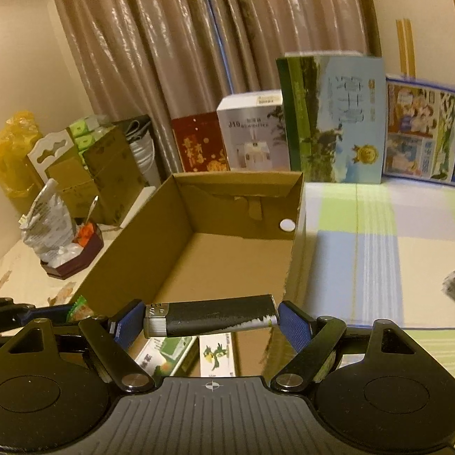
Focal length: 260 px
Which has the lower depth value, the dark lighter-like cylinder located at (244, 313) or the cardboard box located at (112, 176)?
the dark lighter-like cylinder
What's the span of the dark lighter-like cylinder located at (244, 313) along its longest direction, in centimetres?
7.0 centimetres
